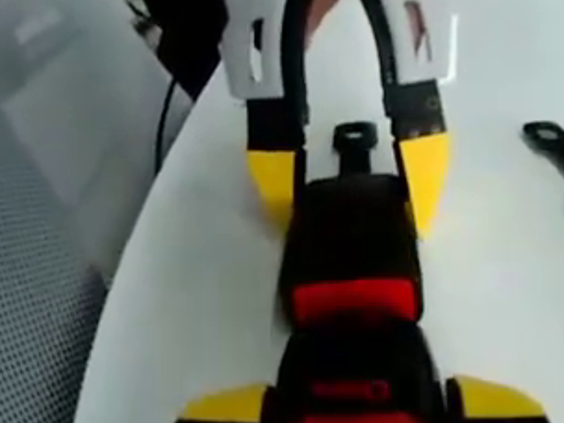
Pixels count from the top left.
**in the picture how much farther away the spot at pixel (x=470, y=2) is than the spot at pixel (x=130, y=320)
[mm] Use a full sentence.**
The spot at pixel (x=470, y=2) sits deeper in the scene than the spot at pixel (x=130, y=320), by 310 millimeters.

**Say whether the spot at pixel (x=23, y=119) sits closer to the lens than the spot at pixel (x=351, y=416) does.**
no

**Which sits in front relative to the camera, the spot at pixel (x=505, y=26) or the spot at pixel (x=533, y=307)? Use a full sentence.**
Out of the spot at pixel (x=505, y=26) and the spot at pixel (x=533, y=307), closest to the camera is the spot at pixel (x=533, y=307).

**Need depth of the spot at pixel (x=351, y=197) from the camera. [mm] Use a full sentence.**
Looking through the camera, the spot at pixel (x=351, y=197) is about 158 millimeters away.

